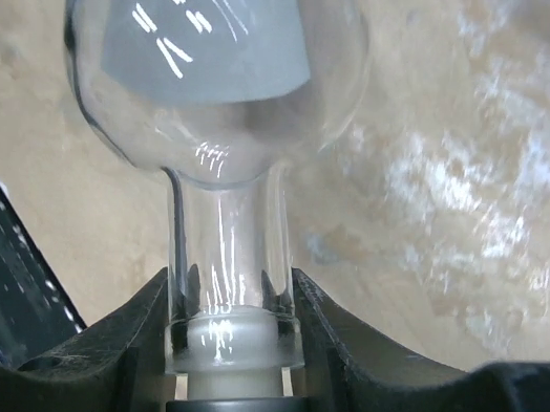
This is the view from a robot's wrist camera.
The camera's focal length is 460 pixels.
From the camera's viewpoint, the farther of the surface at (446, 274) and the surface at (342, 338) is the surface at (446, 274).
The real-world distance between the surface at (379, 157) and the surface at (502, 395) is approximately 19.3 cm.
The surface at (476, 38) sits 21.0 cm from the camera.
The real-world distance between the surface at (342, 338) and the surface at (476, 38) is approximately 17.4 cm.
